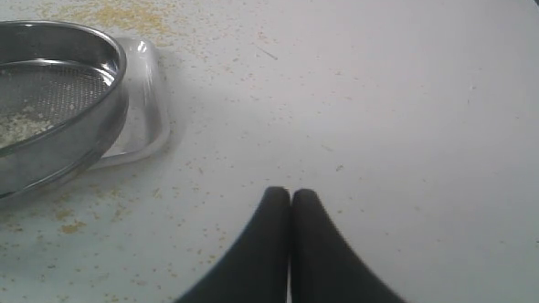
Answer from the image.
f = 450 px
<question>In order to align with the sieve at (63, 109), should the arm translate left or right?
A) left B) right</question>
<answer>A</answer>
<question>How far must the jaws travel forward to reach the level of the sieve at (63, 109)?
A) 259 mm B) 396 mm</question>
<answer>A</answer>
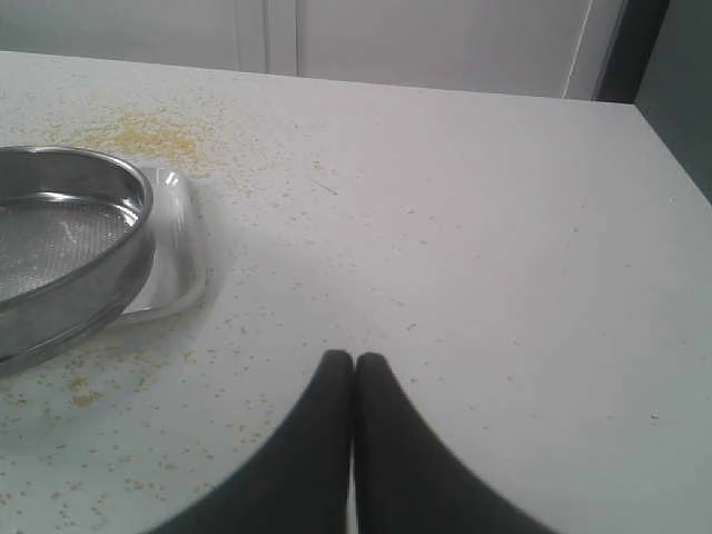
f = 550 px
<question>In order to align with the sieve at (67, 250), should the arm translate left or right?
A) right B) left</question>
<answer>B</answer>
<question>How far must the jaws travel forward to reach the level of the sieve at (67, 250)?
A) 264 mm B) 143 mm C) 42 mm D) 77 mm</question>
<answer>A</answer>
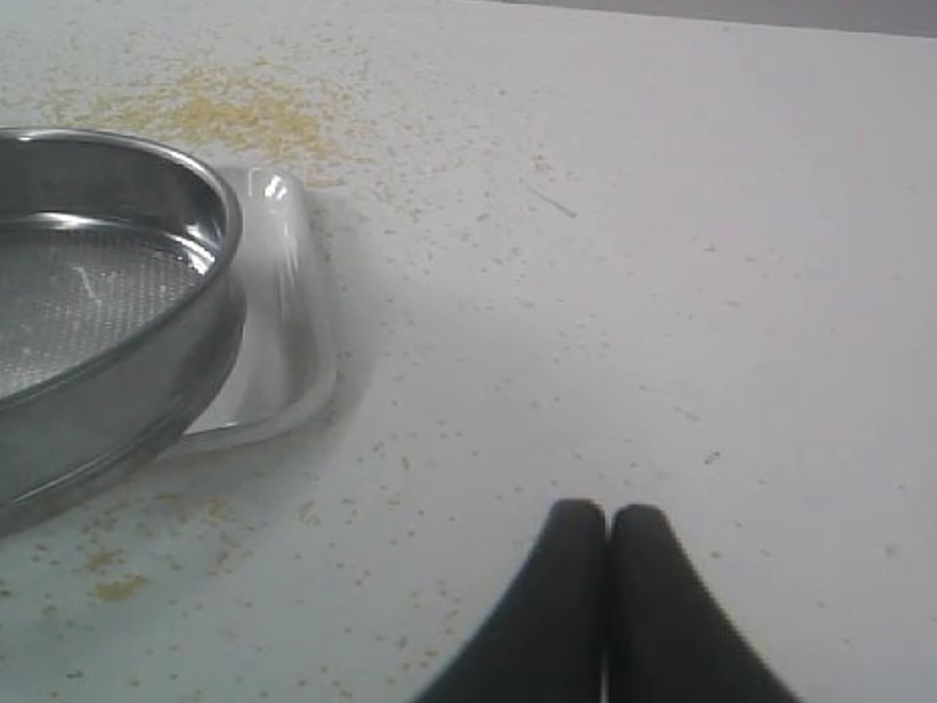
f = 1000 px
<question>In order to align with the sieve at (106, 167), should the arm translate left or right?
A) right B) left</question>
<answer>B</answer>
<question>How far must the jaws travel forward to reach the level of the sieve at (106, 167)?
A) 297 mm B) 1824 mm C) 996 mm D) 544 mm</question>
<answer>A</answer>
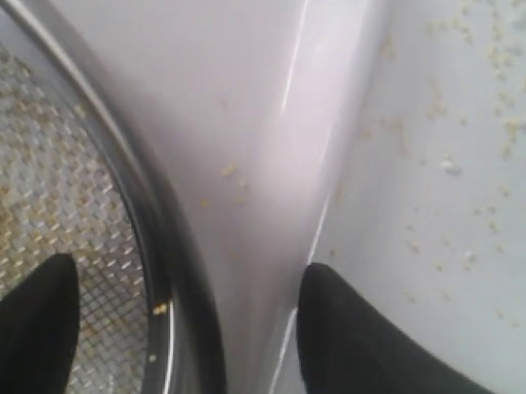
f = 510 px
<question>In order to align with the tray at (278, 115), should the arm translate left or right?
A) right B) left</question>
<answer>A</answer>
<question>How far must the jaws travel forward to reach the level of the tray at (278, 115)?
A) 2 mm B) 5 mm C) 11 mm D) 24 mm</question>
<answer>D</answer>
